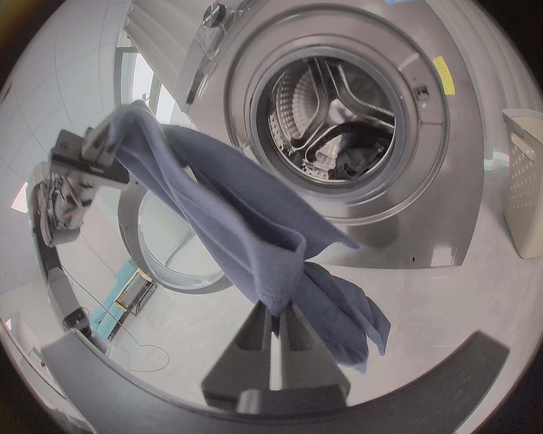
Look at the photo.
<question>Compute the depth of the spot at (264, 149) in camera coordinates. A rough figure will do.</question>
<answer>Approx. 34 centimeters</answer>
<question>closer one? the spot at (249, 122) / the spot at (312, 198)</question>
<answer>The spot at (249, 122)</answer>
<question>Out of the spot at (262, 136) and the spot at (370, 266), which is closer in?</question>
<answer>The spot at (262, 136)</answer>
<question>distance from camera to the spot at (390, 236)? A rough figure will do.</question>
<answer>Approx. 30 centimeters</answer>
<question>How far is the spot at (354, 173) from me, looking through this camera? A rough figure will do.</question>
<answer>Approx. 33 centimeters</answer>
